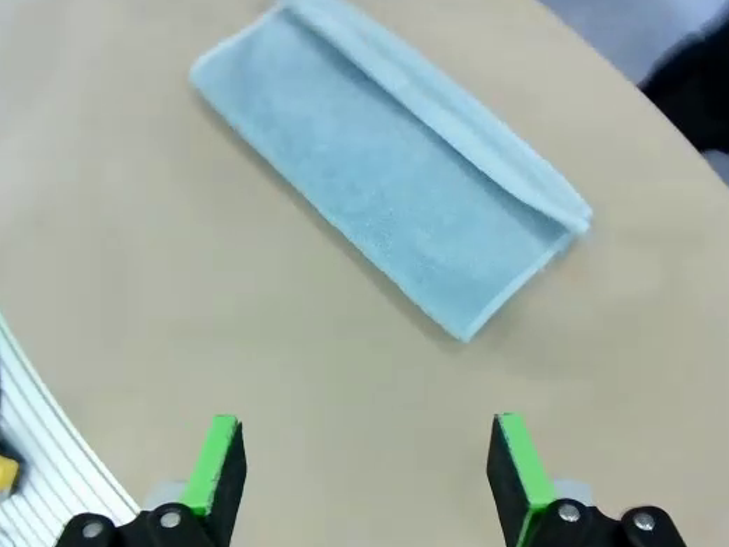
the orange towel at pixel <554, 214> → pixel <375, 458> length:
Orange towel not found.
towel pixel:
<389, 168>
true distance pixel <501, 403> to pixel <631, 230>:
18 cm.
